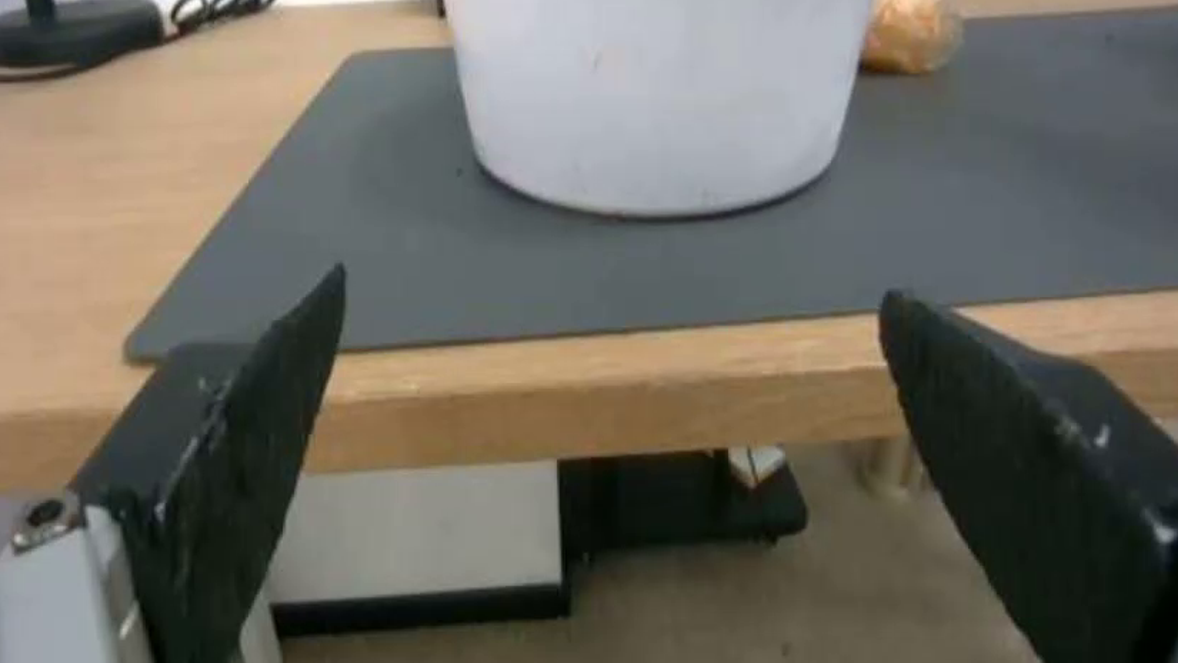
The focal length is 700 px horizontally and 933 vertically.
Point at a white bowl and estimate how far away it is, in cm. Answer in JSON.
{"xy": [658, 39], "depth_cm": 27.9}
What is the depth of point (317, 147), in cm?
42.4
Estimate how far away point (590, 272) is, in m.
0.296
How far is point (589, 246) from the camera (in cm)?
31.3
